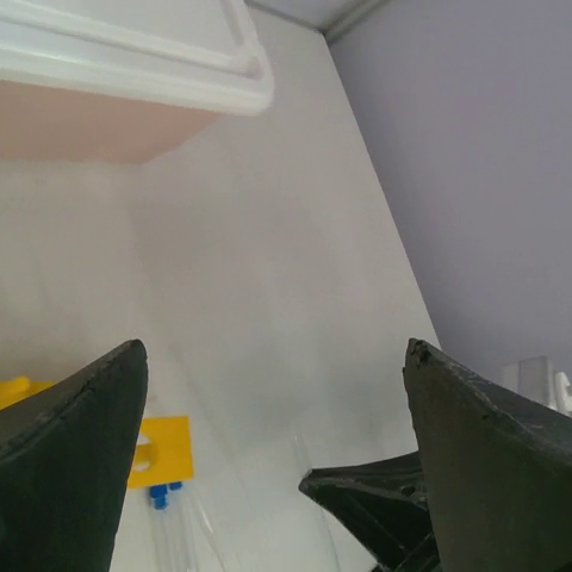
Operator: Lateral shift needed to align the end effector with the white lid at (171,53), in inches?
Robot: 2.6 in left
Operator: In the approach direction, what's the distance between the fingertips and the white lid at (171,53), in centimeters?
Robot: 24.1 cm
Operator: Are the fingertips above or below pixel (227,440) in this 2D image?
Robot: above
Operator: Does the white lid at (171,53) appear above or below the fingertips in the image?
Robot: above
